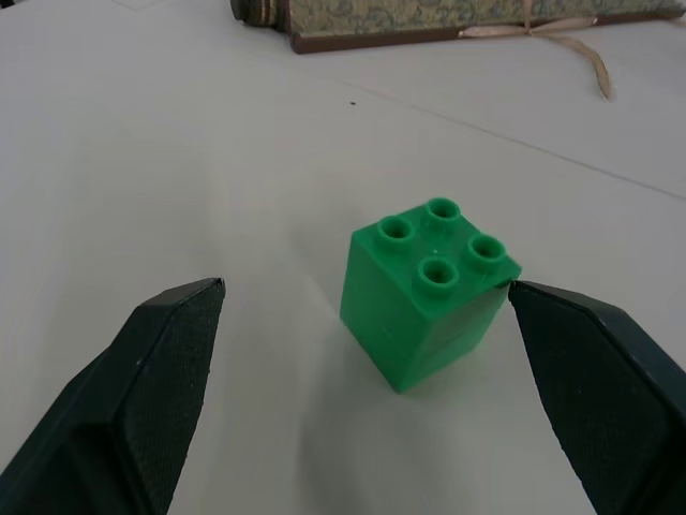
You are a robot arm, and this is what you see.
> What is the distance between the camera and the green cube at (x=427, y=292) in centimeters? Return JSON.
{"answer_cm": 9.4}
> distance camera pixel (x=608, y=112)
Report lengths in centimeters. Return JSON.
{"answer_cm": 23.5}
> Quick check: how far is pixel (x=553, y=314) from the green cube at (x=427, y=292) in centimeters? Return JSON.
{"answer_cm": 2.6}
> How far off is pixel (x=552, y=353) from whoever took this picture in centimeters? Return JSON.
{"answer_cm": 8.4}
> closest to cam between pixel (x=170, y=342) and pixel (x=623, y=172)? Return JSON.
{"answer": "pixel (x=170, y=342)"}
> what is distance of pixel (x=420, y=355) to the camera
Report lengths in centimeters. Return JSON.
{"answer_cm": 10.2}
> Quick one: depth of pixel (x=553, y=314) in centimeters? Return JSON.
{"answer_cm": 8.5}
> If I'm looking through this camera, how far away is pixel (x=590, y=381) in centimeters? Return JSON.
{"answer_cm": 7.1}
